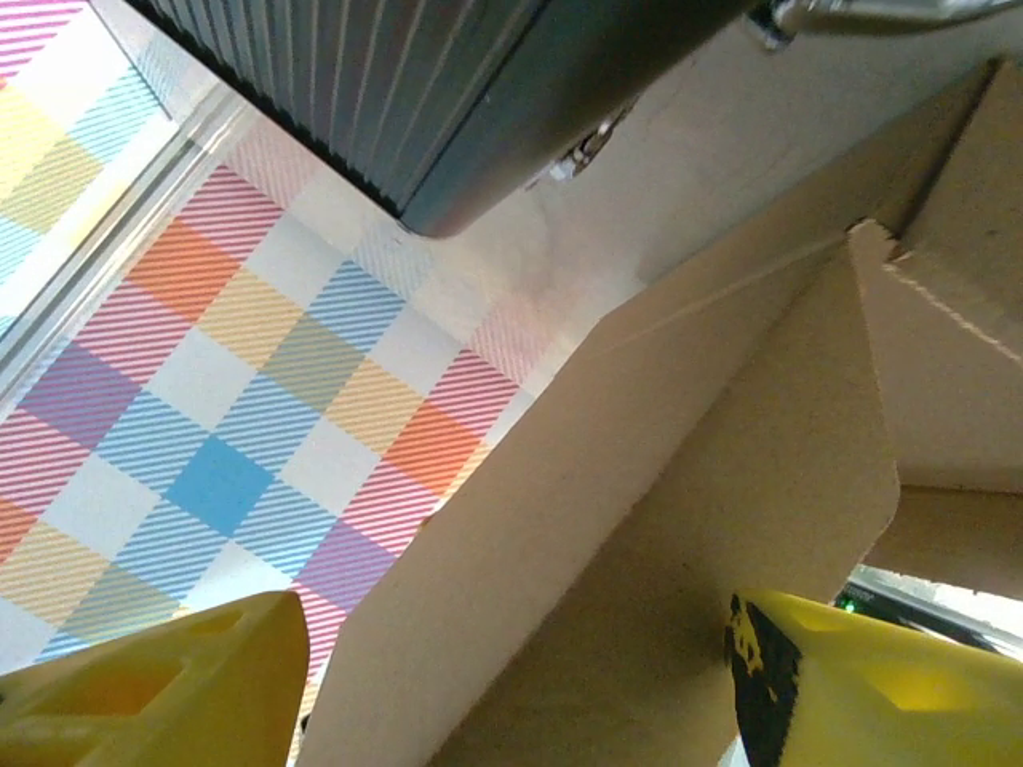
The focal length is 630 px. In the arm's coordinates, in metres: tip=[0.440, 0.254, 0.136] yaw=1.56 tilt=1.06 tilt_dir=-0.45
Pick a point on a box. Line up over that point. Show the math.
Box: at (708, 451)
Where the gripper would land: (923, 49)
Error right in the picture ≈ 0.010 m, ignoring height (the point only appears left of the landing spot because of the viewpoint)
Error up in the picture ≈ -0.008 m
Picture right, in the arm's axes = (cos(yaw), sin(yaw)) = (cos(1.56), sin(1.56)) = (0.011, 1.000)
Picture up, in the arm's axes = (-sin(yaw), cos(yaw)) = (-1.000, 0.011)
Move = error right × picture right + error up × picture up = 0.010 × (0.011, 1.000) + (-0.008) × (-1.000, 0.011) = (0.008, 0.010) m
Goal = tip + move = (0.440, 0.254) + (0.008, 0.010) = (0.448, 0.264) m
Length of the move = √(0.008² + 0.010²) = 0.013 m
Lined up already (within 0.02 m)? 0.013 < 0.02, so yes
